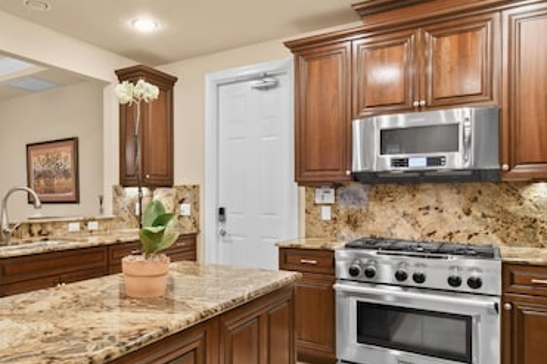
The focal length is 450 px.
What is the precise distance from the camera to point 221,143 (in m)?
4.60

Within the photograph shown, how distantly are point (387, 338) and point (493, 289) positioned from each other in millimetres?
698

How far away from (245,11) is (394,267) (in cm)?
223

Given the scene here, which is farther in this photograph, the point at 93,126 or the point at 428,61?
the point at 93,126

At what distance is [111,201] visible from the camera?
4624mm

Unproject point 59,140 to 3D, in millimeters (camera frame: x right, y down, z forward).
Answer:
(-2789, -543, 5615)

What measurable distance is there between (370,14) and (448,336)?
2367mm

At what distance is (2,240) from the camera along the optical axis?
10.7ft

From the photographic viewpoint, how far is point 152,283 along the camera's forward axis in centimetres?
154

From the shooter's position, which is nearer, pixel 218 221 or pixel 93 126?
pixel 218 221

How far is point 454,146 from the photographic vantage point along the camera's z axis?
10.6 feet

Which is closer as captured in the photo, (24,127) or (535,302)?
(535,302)

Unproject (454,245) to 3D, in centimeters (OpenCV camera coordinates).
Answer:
(122, 45, 336)

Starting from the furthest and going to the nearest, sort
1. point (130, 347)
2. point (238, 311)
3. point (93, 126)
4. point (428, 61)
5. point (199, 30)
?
point (93, 126)
point (199, 30)
point (428, 61)
point (238, 311)
point (130, 347)

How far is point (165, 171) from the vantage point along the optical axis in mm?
4656

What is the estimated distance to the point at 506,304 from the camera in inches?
112

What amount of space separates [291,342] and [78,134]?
451 cm

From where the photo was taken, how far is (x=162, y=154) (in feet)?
15.2

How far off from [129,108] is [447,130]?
2893mm

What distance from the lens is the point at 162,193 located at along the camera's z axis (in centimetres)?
475

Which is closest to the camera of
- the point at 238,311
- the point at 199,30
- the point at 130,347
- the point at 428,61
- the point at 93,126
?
the point at 130,347

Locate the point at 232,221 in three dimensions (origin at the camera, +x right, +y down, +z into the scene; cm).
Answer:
(-43, 40, 451)

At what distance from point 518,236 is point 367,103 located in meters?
1.38
